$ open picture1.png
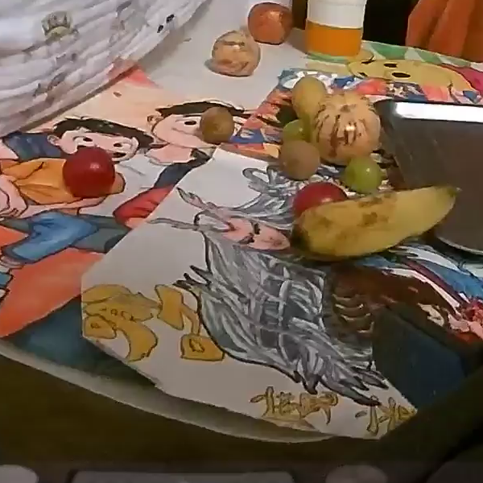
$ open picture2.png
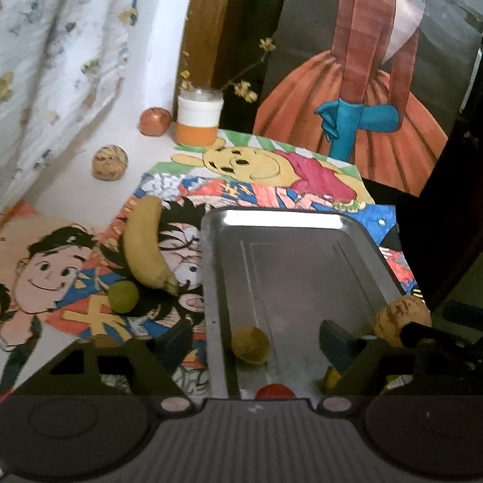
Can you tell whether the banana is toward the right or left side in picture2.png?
Left
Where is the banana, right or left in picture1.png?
Right
